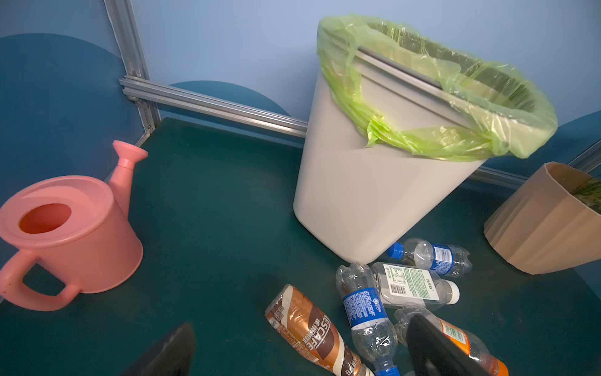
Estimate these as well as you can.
> From the brown bottle located at (x=313, y=333), how far is pixel (x=253, y=190) (mm)?
291
> Looking at this photo, what's the depth of the brown bottle located at (x=313, y=333) (mm)?
255
> Which is further into the scene, pixel (x=68, y=53) or pixel (x=235, y=93)?
pixel (x=235, y=93)
> What depth would a depth sensor at the camera report for pixel (x=253, y=190) (mm)?
463
> Let me know the depth of pixel (x=101, y=202). I need it in mm.
238
> Looking at this photo, would you say pixel (x=324, y=208) is nearer to the camera than pixel (x=146, y=79)?
Yes
